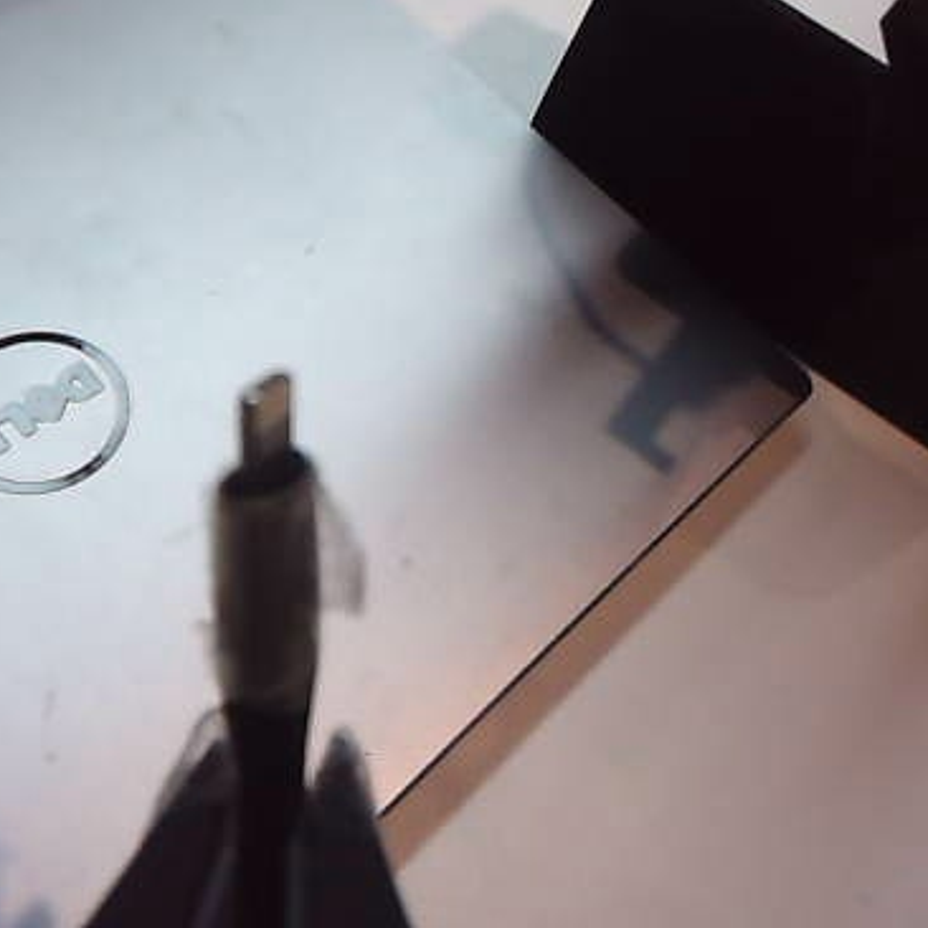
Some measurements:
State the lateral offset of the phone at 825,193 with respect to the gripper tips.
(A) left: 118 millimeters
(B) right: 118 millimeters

(B) right: 118 millimeters

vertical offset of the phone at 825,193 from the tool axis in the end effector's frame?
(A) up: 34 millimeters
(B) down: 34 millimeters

(B) down: 34 millimeters

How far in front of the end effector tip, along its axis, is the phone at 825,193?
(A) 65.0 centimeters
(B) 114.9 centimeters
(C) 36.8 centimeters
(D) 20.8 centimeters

(D) 20.8 centimeters

